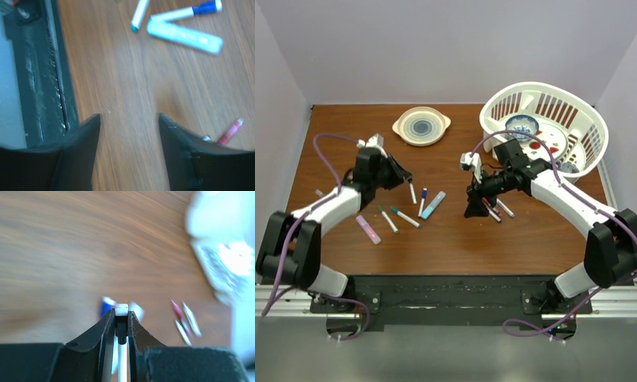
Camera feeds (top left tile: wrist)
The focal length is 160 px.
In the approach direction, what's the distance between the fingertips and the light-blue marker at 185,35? around 5.9 inches
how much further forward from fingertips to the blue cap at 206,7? around 7.1 inches
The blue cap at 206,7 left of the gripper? no
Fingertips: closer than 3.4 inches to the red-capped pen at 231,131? no
